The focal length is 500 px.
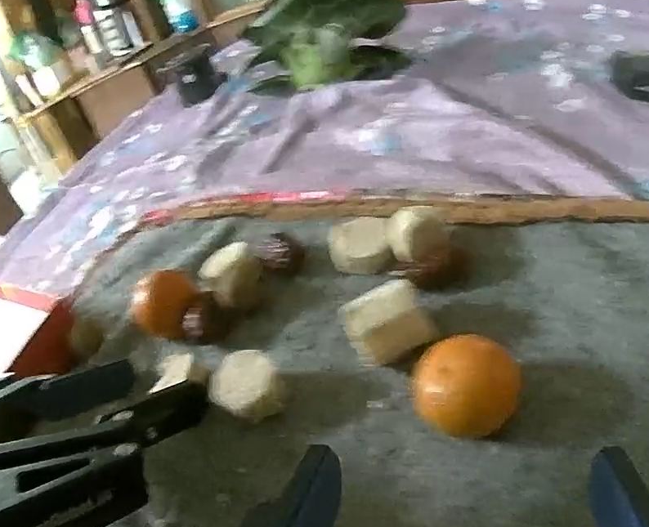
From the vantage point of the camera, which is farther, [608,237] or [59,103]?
[59,103]

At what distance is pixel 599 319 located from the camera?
162 mm

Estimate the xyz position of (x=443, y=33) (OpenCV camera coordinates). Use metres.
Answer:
(0.116, -0.258, 0.507)

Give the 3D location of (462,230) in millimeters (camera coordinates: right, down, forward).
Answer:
(63, -16, 226)

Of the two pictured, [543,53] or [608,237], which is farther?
[543,53]

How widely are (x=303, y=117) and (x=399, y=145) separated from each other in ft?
0.416

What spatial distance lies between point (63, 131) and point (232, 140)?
2.051m

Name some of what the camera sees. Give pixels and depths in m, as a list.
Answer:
- small orange (467, 386): 0.140 m

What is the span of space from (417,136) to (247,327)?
0.160m

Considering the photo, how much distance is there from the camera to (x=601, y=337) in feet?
0.514

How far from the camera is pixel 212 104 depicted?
1.832 feet

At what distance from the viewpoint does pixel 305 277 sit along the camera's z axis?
24.6 cm

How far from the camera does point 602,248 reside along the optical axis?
0.594ft

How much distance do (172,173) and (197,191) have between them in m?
0.077

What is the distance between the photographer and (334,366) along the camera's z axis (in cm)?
19.9

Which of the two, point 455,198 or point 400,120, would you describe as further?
point 400,120

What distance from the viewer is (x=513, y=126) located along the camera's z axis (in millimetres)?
269

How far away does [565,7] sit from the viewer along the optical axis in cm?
47.8
